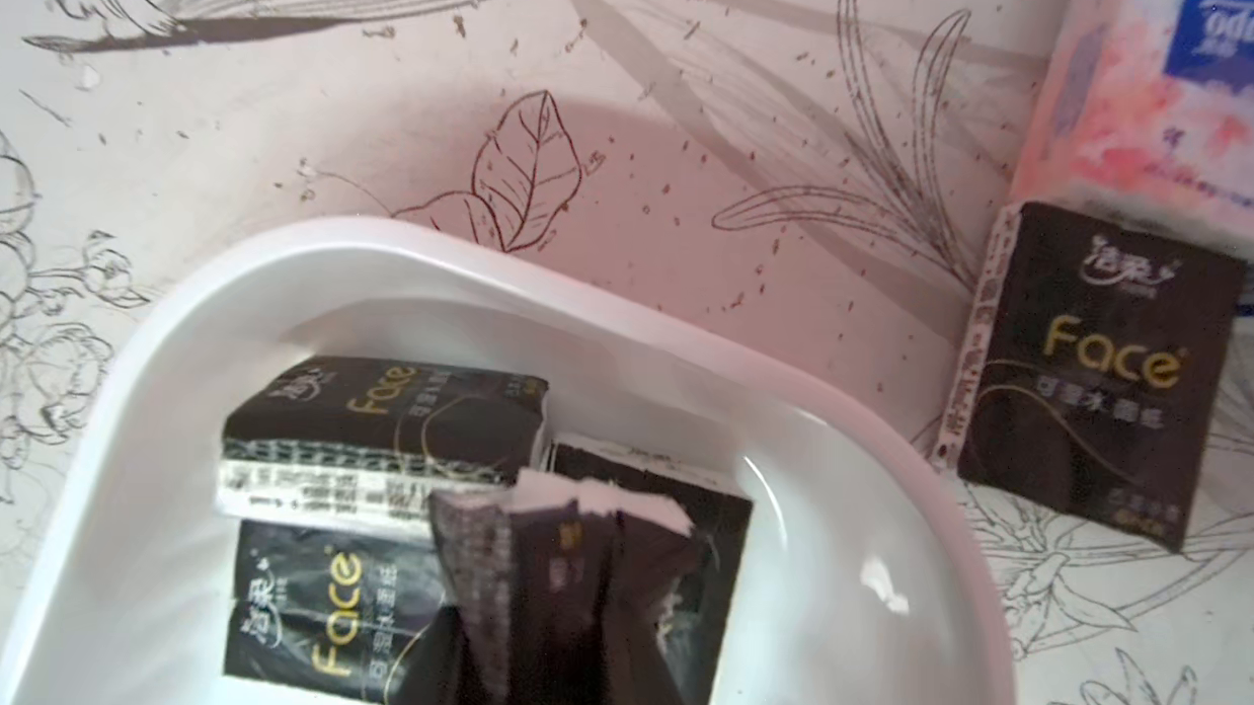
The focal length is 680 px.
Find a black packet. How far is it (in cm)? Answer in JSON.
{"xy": [1101, 321], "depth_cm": 15.1}
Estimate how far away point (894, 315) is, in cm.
17.7
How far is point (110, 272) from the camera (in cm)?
19.5
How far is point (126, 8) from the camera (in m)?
0.202
